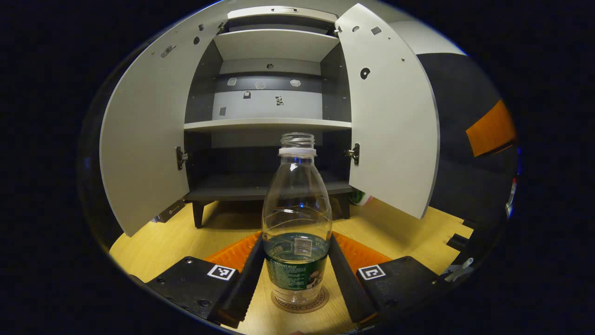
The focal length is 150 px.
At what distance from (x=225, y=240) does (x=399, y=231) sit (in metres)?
0.494

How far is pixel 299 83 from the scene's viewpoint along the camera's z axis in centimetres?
56.8

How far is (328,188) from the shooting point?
396 mm

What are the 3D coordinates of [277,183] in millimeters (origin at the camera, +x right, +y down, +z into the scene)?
(-15, 12, 114)

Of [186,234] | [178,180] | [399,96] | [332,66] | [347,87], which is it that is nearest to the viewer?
[399,96]

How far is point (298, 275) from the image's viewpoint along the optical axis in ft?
0.311

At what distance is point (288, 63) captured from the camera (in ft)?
1.754

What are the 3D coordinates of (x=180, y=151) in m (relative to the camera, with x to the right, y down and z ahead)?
(-0.272, -0.048, 0.268)

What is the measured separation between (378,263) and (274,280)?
0.320 feet

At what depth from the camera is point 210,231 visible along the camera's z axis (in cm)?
34.2

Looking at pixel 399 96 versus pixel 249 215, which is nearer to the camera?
pixel 399 96

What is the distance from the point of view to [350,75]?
1.091ft

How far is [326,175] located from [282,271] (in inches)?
17.16

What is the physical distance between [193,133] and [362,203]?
631mm

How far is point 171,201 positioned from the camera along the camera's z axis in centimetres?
22.6

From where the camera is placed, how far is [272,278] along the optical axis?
10.8cm

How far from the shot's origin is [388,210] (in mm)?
470

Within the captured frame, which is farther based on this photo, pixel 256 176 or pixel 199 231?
pixel 256 176

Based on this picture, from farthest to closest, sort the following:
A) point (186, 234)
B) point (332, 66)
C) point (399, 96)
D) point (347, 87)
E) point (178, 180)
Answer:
1. point (332, 66)
2. point (347, 87)
3. point (186, 234)
4. point (178, 180)
5. point (399, 96)

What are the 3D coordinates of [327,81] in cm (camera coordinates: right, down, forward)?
(13.3, -42.8, 51.9)

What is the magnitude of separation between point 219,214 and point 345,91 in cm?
63.0

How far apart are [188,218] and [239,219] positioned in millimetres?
194

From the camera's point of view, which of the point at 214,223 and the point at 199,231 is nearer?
the point at 199,231
